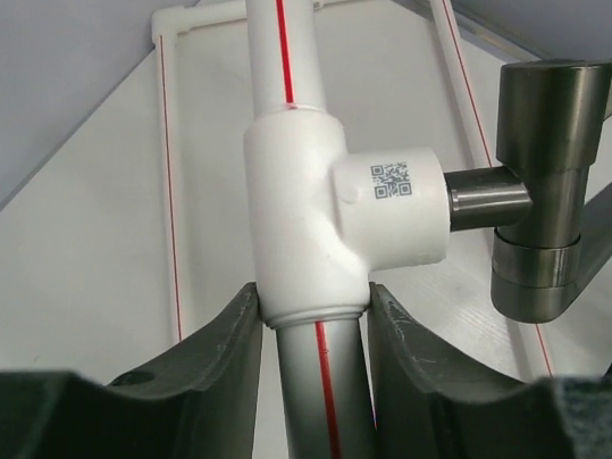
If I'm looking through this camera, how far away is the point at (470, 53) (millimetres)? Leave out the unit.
587
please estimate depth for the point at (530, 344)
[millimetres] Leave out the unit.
470
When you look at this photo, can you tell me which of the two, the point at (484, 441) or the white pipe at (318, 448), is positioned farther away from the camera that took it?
white pipe at (318, 448)
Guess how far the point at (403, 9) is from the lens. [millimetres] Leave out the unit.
624
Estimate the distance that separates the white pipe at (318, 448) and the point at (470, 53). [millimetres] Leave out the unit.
598
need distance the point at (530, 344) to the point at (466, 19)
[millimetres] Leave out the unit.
449
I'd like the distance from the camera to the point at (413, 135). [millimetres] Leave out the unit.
563
